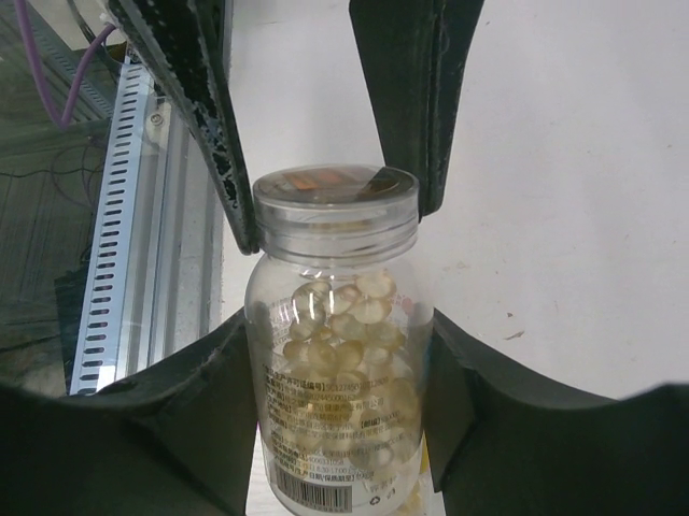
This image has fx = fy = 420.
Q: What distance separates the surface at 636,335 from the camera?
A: About 0.308 metres.
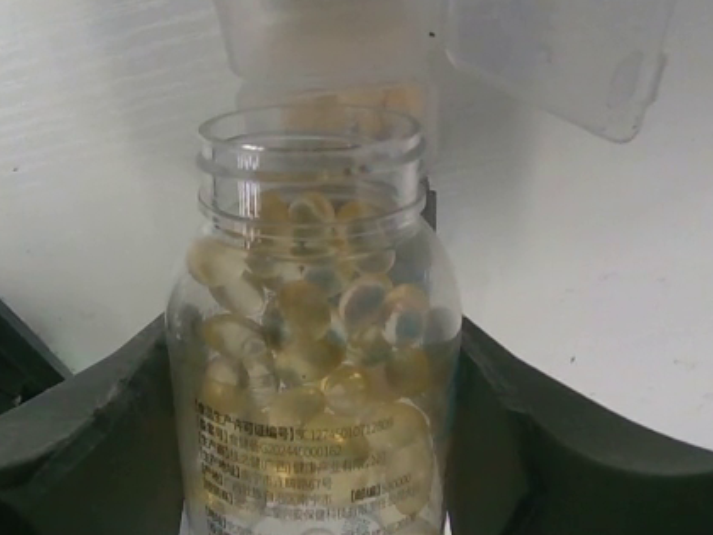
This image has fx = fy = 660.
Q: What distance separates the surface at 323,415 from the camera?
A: About 0.100 metres.
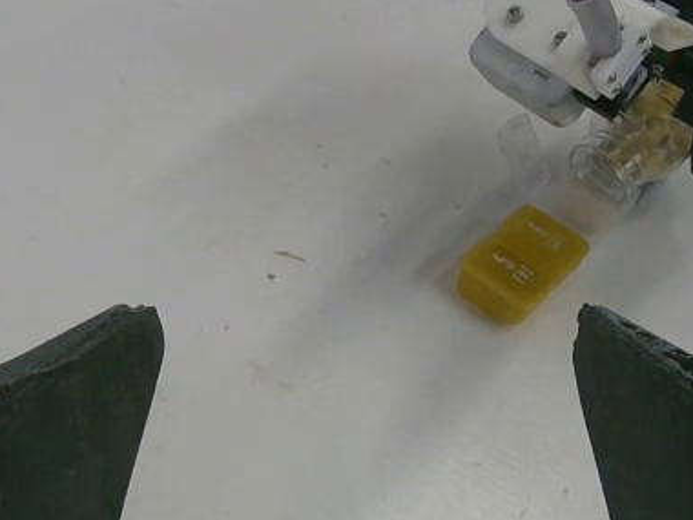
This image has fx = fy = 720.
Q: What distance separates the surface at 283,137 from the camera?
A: About 0.413 metres.
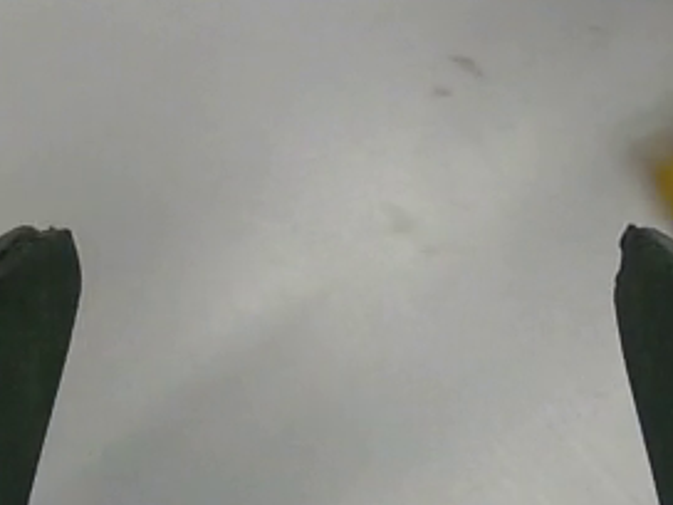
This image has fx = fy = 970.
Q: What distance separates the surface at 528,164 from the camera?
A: About 0.377 metres.
